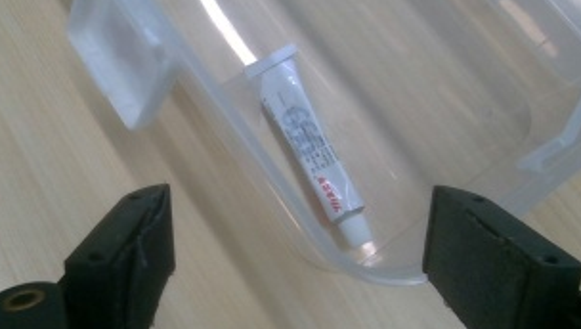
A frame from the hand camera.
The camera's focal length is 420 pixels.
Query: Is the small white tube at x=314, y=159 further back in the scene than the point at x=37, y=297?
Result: yes
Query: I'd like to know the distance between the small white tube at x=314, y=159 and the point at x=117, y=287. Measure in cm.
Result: 17.7cm
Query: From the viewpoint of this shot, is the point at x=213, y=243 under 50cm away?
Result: yes
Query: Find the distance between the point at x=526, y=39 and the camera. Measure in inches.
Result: 11.4in
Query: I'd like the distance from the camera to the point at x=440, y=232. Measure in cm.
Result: 9.8cm
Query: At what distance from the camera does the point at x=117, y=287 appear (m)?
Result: 0.065m
